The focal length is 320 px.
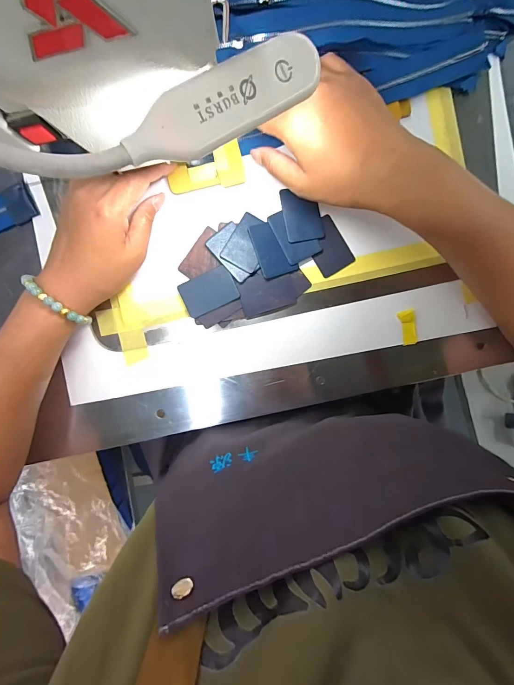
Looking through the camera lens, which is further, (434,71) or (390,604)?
(434,71)

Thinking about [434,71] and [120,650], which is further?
[434,71]

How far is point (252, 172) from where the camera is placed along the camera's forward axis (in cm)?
29.1

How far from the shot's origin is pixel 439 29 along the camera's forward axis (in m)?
0.273

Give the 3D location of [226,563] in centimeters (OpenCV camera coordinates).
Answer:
(-1.8, 12.5, 19.6)

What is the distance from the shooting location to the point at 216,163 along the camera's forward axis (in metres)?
0.284

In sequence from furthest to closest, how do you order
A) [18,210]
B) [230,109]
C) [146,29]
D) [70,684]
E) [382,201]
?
1. [18,210]
2. [382,201]
3. [70,684]
4. [230,109]
5. [146,29]

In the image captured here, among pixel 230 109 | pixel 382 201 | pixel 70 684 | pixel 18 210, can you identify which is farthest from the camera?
pixel 18 210

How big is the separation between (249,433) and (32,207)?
29.5 cm

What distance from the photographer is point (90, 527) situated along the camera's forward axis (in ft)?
1.534

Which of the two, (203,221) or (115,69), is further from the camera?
(203,221)

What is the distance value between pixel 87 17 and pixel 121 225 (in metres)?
0.156

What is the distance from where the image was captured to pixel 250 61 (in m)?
0.136

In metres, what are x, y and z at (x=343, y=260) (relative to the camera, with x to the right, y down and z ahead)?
(0.083, -0.081, 0.306)

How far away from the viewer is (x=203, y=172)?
0.943 ft

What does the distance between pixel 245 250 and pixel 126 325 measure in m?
0.136

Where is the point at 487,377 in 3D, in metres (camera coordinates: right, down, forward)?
(0.408, 0.057, 0.585)

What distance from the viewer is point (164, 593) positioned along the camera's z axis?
0.192 metres

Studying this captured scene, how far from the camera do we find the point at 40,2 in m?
0.090

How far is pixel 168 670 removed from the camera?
169 mm

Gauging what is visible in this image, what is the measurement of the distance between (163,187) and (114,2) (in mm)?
200

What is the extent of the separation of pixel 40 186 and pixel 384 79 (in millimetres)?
334

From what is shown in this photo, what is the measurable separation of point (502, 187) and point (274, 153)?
226 mm
